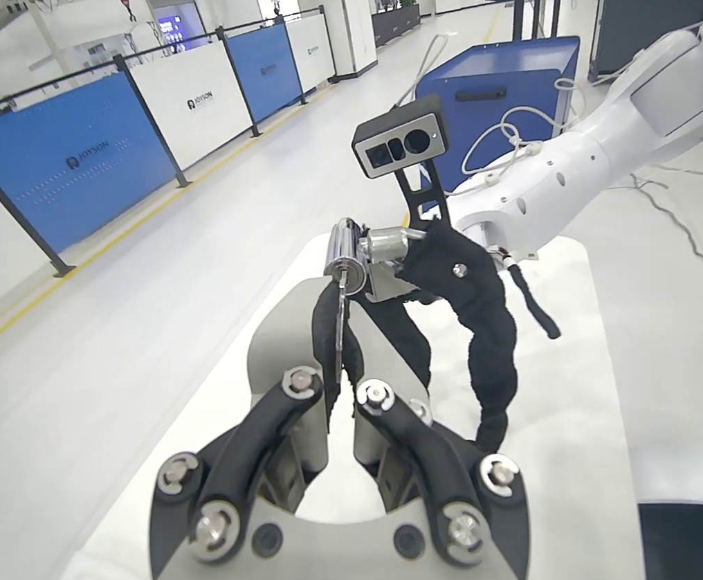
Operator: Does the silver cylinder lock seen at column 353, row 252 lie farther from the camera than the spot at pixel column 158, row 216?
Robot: no
